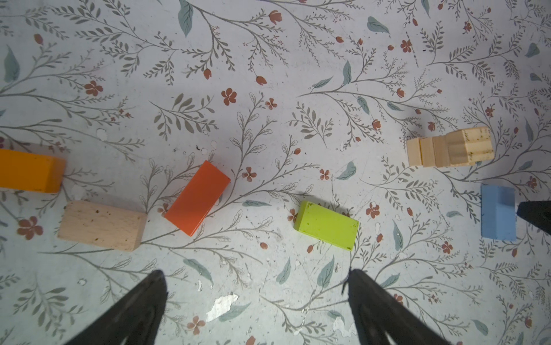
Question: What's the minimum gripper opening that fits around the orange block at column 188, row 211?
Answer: about 0.029 meters

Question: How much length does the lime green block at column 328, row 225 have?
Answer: about 0.063 meters

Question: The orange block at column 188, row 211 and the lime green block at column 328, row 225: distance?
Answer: about 0.135 meters

